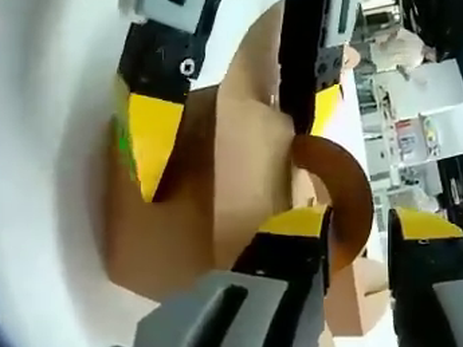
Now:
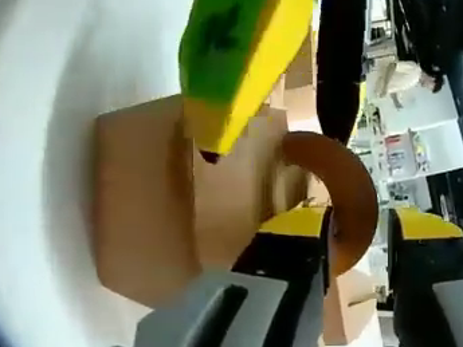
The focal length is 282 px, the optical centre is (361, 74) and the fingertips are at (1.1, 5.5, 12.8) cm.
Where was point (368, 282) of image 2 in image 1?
[383, 270]
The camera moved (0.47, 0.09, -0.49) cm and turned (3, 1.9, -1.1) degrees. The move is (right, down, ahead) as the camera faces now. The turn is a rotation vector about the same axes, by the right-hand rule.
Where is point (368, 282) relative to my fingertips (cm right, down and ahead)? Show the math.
Same point in image 1: (383, 270)
Lens distortion: too large to triangulate
Estimated depth ~ 26.3 cm
Right of the camera ~ 0.8 cm
Down from the camera ~ 24.3 cm
From the fingertips = (right, down, depth) - fingertips = (0.8, 24.3, 26.3) - (1.1, 5.5, 12.8) = (-0.3, 18.8, 13.5) cm
Would closing now pinch that exact spot? no
